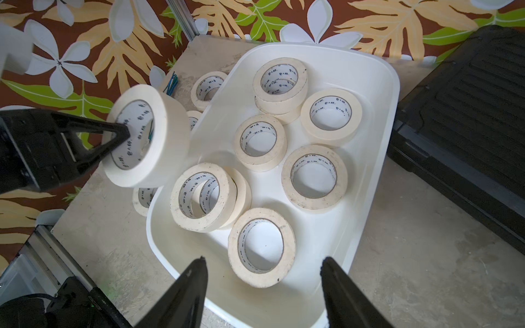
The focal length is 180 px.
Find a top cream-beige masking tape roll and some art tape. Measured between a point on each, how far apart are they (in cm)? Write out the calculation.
Top cream-beige masking tape roll: pixel (139, 165), depth: about 21.2 cm
Art tape: pixel (314, 154), depth: about 34.8 cm
Offset in the image plane: about 24.1 cm
Depth offset = 34.8 - 21.2 = 13.6 cm
Total distance = sqrt(offset in the image plane^2 + depth offset^2) = sqrt(24.1^2 + 13.6^2) = 27.7 cm
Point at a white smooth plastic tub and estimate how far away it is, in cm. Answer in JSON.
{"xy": [288, 304], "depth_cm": 28.4}
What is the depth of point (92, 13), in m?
0.458
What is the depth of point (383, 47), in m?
0.453
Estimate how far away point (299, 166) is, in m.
0.373
